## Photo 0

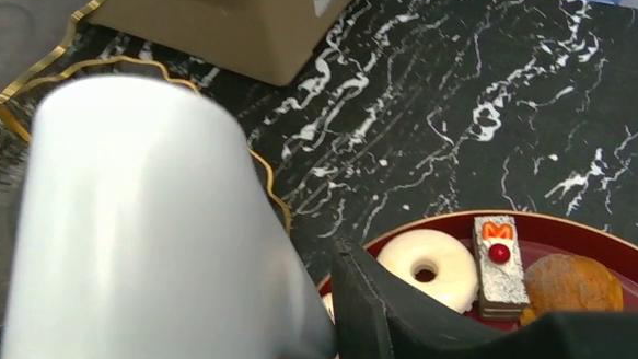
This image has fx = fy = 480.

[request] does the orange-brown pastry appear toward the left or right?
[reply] Right.
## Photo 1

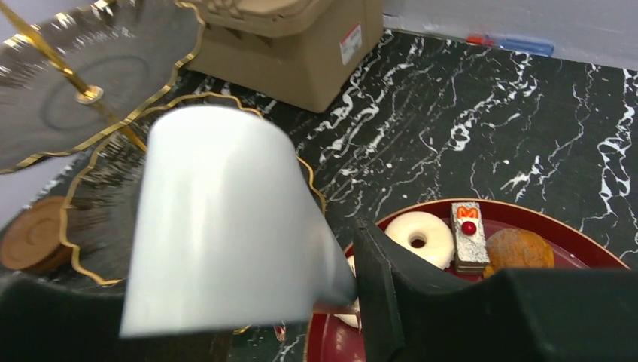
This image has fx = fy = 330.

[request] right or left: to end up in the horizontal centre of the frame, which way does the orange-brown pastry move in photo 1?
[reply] Left.
